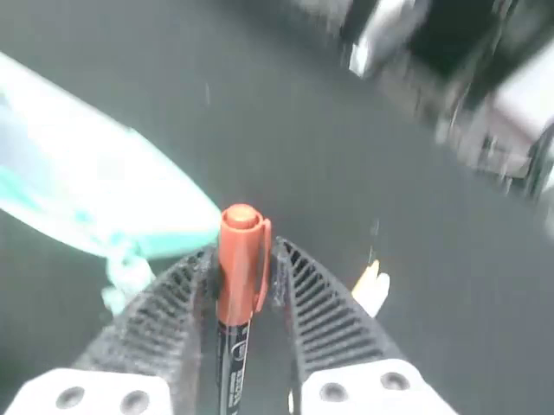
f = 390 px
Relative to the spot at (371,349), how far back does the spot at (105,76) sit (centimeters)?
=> Roughly 29.9 cm
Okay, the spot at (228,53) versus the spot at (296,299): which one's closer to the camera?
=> The spot at (296,299)
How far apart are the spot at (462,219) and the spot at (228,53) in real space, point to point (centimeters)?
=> Roughly 31.2 cm
